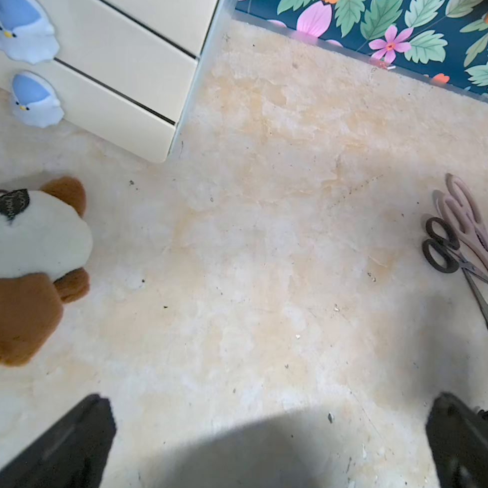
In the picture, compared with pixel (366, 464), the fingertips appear higher.
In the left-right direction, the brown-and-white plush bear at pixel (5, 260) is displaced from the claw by 14 centimeters left.
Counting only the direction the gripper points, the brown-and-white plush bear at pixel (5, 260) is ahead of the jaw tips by 8 centimeters.
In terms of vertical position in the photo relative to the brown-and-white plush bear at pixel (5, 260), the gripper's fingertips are further down.
